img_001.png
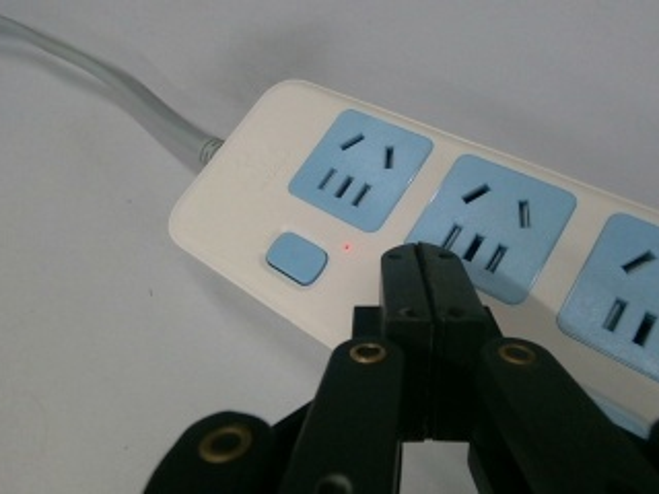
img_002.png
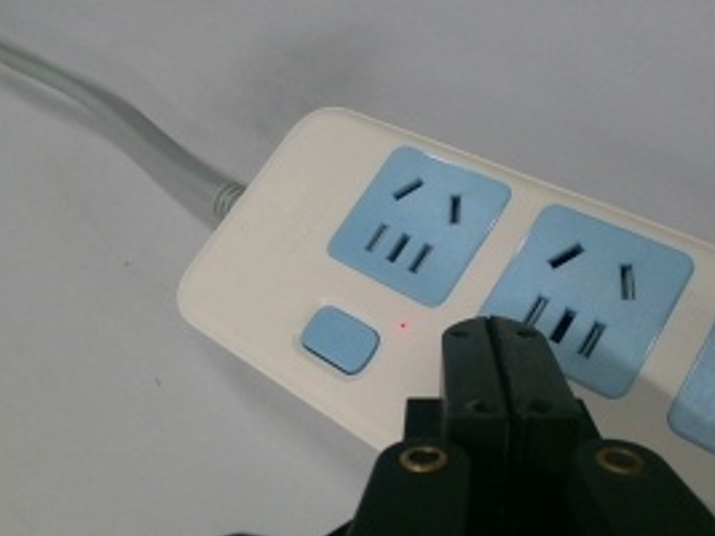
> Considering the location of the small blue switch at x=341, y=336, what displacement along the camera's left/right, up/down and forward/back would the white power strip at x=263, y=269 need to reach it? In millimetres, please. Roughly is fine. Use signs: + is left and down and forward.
-20, 16, -12
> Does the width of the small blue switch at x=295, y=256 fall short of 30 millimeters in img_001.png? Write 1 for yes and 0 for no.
1
